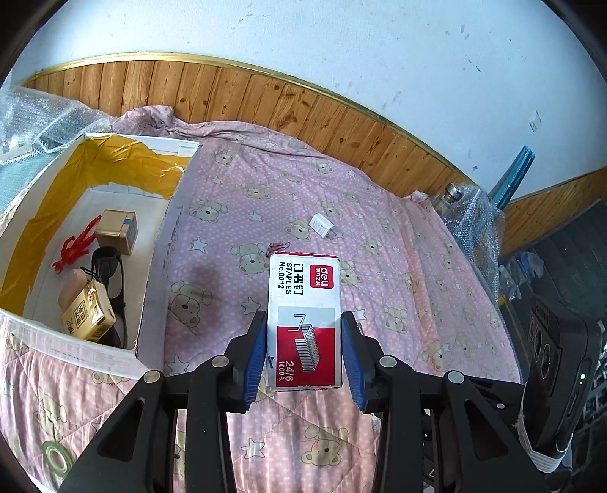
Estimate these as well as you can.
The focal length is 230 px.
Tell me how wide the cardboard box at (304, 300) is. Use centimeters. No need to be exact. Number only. 4
